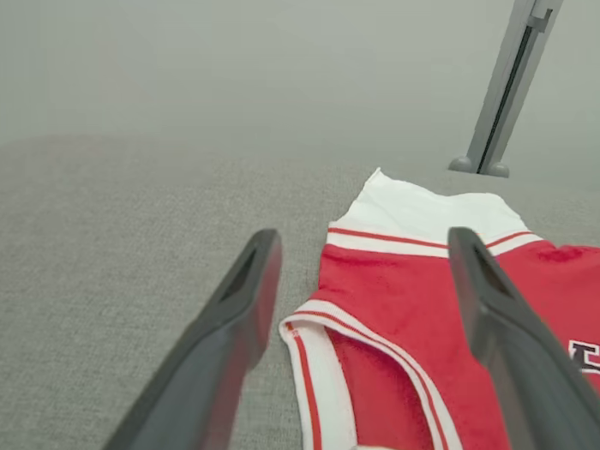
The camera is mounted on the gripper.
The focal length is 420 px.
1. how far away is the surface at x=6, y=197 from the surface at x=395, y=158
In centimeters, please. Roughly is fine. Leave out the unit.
57
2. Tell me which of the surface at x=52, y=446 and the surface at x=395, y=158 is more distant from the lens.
surface at x=395, y=158
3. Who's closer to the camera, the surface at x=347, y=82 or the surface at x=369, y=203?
surface at x=369, y=203
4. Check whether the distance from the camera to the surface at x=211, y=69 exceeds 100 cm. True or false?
false
